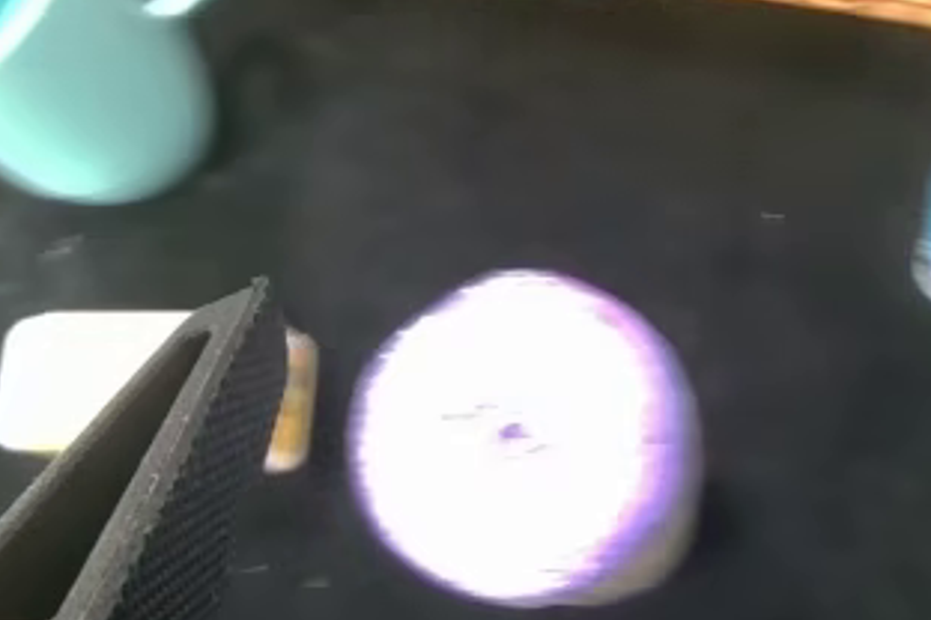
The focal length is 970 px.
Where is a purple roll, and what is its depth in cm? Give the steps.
Position in the image: (526, 439)
Edges: (523, 272), (523, 603)
Apparent size = 603 - 272 = 331 px
Physical size ≈ 6.3 cm
Distance from the camera = focal length × physical size / apparent size = 970 × 6.3 / 331 = 18.5 cm
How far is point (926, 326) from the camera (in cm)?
28.8
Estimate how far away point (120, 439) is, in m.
0.098
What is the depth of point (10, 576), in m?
0.083
